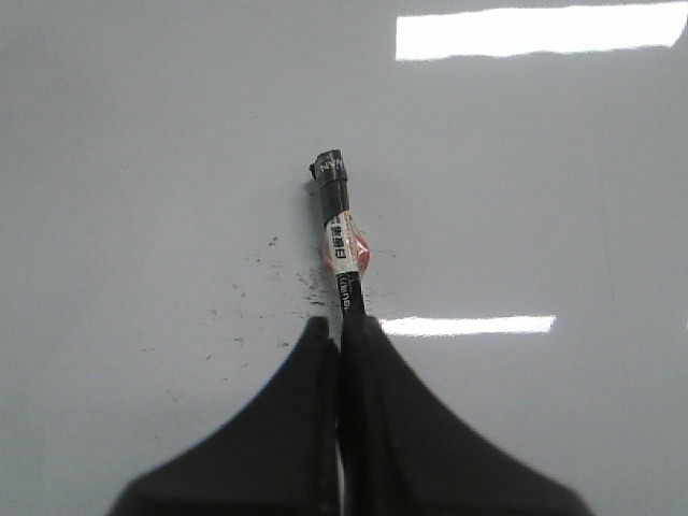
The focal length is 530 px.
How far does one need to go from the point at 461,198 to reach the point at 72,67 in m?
0.29

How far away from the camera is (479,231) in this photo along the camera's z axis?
1.153 ft

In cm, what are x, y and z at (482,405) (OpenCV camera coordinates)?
(8.4, 10.5, 32.4)

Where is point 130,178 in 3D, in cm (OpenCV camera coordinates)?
(-14.5, -3.7, 35.8)

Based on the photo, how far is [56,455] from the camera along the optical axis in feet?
1.04

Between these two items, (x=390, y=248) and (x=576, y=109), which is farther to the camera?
(x=576, y=109)

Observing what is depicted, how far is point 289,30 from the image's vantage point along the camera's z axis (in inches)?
15.25

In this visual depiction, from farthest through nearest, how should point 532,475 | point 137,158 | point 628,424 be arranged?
point 137,158
point 628,424
point 532,475

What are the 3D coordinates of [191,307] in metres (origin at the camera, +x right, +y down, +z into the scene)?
(-0.098, 0.047, 0.337)

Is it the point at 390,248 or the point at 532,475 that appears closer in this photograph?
the point at 532,475

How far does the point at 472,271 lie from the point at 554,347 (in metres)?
0.07

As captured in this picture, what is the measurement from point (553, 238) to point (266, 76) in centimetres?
22.8

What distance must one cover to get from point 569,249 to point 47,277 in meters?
0.34

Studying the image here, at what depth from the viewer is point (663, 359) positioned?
332 millimetres

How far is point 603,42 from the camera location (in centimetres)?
38.8

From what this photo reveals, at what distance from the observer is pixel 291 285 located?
34.1cm

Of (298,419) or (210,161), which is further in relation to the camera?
(210,161)

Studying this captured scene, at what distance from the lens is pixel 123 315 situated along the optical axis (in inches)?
13.24

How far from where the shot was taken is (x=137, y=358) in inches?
12.98

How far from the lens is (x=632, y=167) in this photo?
364mm

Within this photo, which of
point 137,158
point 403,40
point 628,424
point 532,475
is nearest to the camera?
point 532,475

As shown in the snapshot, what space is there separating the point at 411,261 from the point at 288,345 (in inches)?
3.76

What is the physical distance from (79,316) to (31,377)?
0.04 m
